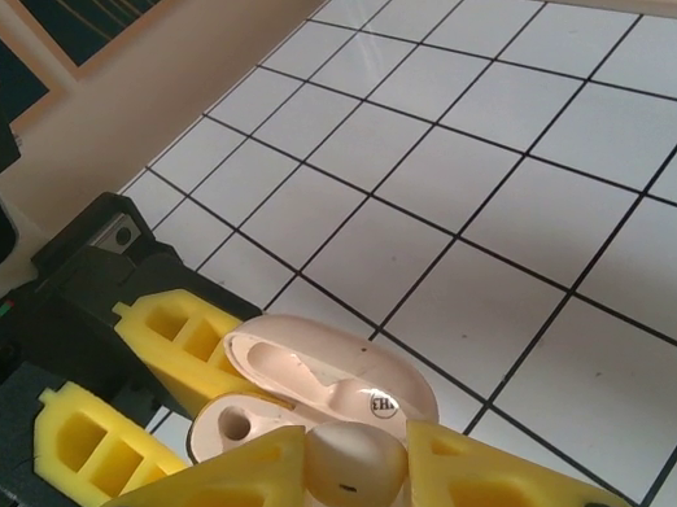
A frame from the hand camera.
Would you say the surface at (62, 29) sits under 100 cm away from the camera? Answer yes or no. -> Yes
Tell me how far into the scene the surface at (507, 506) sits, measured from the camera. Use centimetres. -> About 7.0 cm
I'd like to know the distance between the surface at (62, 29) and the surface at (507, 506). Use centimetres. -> About 68.8 cm
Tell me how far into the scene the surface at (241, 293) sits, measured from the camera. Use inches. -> About 18.4 in
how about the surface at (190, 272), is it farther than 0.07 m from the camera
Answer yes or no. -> Yes
